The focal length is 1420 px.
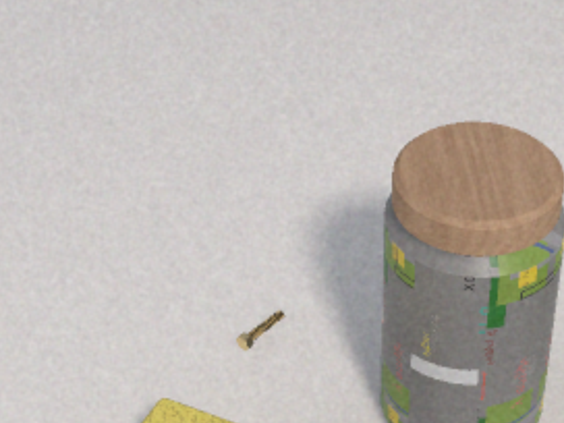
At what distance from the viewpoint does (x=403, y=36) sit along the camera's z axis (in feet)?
2.419

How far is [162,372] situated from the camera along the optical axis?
559 mm

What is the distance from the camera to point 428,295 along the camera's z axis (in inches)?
18.36

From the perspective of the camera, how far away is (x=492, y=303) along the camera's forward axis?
46.2 centimetres

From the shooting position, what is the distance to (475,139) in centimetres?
47.7

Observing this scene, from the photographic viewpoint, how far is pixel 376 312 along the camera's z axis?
581mm
